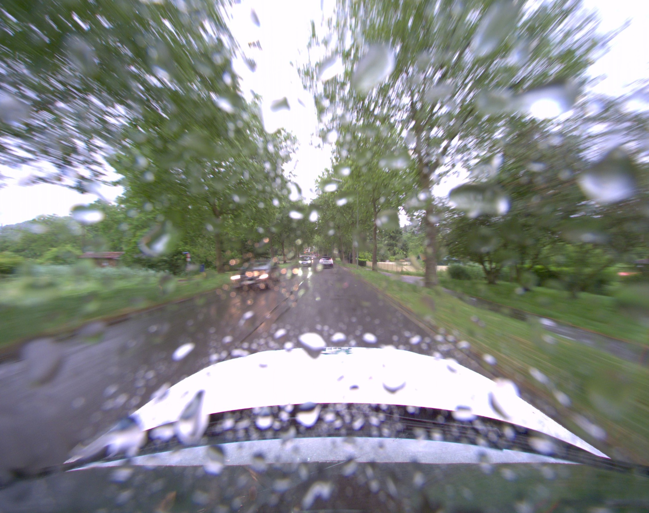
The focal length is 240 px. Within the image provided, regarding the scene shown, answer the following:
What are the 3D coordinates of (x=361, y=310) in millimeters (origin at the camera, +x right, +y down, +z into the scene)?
(932, 1556, 6922)

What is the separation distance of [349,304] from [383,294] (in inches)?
93.2

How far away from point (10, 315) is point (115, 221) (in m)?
32.5

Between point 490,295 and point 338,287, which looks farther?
point 490,295

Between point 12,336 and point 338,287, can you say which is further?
point 338,287

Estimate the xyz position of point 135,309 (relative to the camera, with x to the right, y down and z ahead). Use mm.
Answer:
(-5561, 1550, 6986)

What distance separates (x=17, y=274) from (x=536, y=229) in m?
40.8

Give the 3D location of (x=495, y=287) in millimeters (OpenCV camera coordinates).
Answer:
(13478, 2589, 19621)

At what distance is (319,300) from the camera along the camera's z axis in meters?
8.42

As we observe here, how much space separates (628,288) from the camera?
15.9 m

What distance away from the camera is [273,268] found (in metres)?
12.8

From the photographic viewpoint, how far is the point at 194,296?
9.72 meters

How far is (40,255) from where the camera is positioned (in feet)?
180

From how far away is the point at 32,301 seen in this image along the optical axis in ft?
19.2

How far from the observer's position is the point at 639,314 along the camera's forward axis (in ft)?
35.3

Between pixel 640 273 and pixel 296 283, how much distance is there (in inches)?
645

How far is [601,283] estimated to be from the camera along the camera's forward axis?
1784 cm

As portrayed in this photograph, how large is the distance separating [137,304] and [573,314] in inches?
680

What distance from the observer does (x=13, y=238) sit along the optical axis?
4753cm

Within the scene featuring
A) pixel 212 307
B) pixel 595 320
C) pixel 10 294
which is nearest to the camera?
pixel 212 307

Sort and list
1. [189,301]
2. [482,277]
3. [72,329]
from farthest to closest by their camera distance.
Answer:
[482,277], [189,301], [72,329]

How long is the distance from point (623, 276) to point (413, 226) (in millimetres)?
13890

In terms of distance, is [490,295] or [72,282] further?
[72,282]
